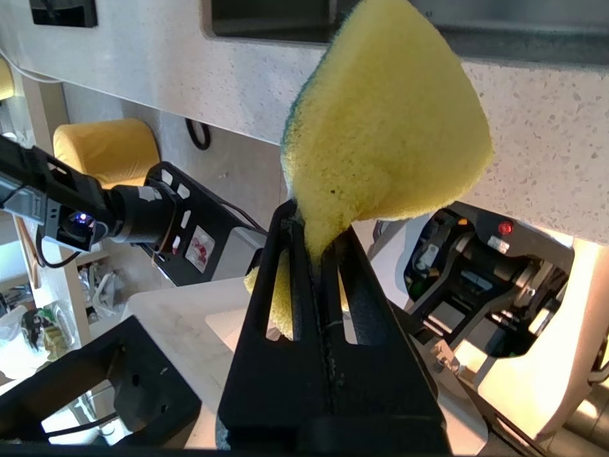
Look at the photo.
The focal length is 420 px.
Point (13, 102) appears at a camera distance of 112.6cm.
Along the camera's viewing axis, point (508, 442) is 37.5cm out.
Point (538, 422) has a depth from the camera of 101.0cm.
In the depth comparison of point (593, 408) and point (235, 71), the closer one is point (235, 71).
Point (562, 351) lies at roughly 92.0cm from the camera.
